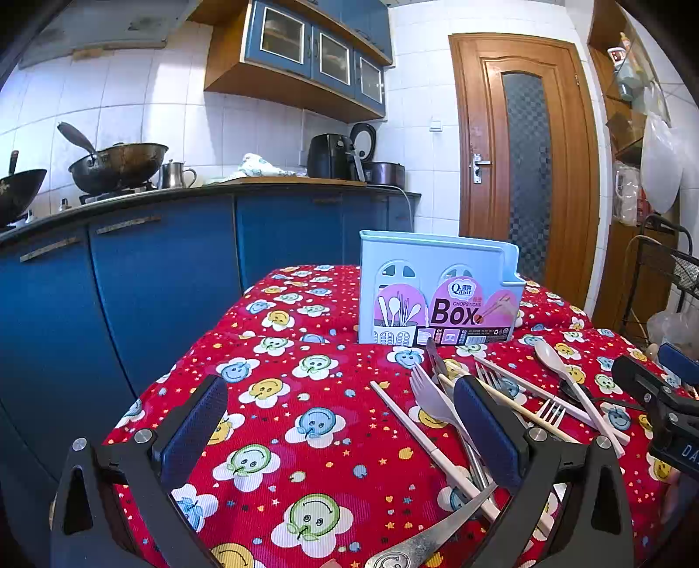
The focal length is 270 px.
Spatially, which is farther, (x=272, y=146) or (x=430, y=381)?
(x=272, y=146)

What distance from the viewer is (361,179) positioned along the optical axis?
3.966 ft

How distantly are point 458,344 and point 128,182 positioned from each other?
0.865m

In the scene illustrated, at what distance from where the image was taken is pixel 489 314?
26.1 cm

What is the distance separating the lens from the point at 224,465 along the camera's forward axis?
131 mm

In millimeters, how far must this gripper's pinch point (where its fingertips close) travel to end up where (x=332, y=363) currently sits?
117

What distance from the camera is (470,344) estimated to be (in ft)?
0.895

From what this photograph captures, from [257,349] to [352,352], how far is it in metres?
0.097

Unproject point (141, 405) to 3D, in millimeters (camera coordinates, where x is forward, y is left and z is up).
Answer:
(161, 164, -86)

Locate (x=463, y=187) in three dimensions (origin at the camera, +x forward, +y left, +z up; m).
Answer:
(1.357, -0.691, 0.644)

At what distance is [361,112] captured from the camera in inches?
54.60

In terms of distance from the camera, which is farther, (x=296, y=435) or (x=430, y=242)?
(x=430, y=242)

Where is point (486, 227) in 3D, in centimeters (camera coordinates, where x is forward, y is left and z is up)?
(134.7, -81.6, 40.9)

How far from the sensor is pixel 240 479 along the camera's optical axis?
0.401ft

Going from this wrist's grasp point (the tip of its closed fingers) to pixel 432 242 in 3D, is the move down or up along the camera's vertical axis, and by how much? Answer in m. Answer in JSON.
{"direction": "up", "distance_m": 0.087}

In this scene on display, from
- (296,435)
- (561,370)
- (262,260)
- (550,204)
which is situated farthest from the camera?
(550,204)

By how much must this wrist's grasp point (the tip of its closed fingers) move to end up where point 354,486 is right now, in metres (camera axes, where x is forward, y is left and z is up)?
(-0.006, -0.006, -0.070)

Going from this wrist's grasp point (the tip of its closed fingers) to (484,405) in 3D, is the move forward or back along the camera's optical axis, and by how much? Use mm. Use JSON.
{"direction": "back", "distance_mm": 50}

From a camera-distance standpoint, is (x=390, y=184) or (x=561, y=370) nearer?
(x=561, y=370)

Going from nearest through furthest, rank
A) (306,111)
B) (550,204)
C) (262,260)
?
1. (262,260)
2. (550,204)
3. (306,111)

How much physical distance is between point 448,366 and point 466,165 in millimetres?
1486

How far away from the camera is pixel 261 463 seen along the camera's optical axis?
5.40 inches

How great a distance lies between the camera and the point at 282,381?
21.7 centimetres

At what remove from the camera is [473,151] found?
124.3 centimetres

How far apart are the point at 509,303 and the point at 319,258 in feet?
2.470

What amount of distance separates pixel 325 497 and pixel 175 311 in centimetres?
58.8

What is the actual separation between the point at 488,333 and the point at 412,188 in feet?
4.955
